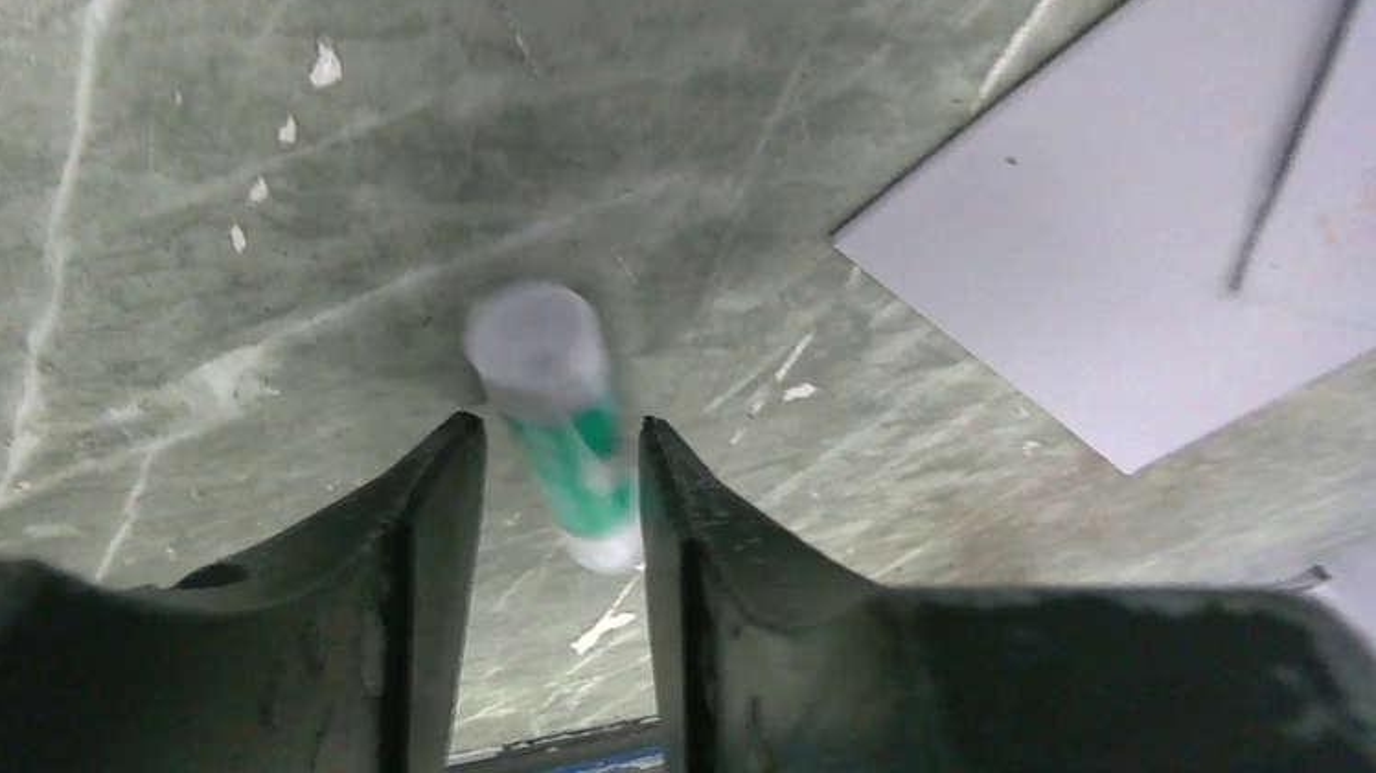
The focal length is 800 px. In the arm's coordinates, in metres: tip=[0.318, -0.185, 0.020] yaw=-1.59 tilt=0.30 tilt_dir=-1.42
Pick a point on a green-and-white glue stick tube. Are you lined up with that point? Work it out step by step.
Green-and-white glue stick tube: pixel (534, 341)
Where the gripper would land: (561, 429)
Gap right in the picture ≈ -0.003 m
Gap up in the picture ≈ 0.025 m
Picture right, in the arm's axes = (cos(yaw), sin(yaw)) = (cos(-1.59), sin(-1.59)) = (-0.019, -1.000)
Picture up, in the arm's axes = (-sin(yaw), cos(yaw)) = (1.000, -0.019)
Move = gap right × picture right + gap up × picture up = -0.003 × (-0.019, -1.000) + 0.025 × (1.000, -0.019) = (0.025, 0.003) m
Goal = tip + move = (0.318, -0.185) + (0.025, 0.003) = (0.343, -0.182) m
Length of the move = √(0.025² + 0.003²) = 0.025 m
Lined up (within 0.02 m)? 0.025 ≥ 0.02, so no
